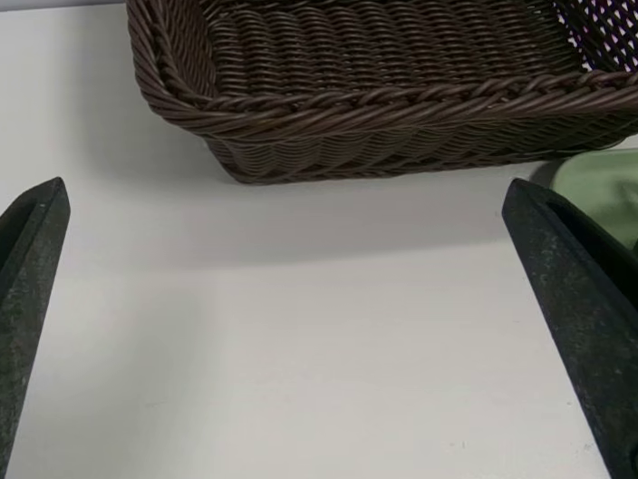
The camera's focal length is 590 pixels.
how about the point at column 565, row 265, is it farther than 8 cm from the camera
yes

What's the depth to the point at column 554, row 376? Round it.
Estimated at 29 cm.

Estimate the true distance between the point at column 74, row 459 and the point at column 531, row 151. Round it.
About 28 cm.

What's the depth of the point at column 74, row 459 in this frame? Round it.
The depth is 25 cm.

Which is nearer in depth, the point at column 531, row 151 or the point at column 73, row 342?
The point at column 73, row 342 sits closer.

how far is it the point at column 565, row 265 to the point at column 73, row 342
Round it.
24 cm or so.

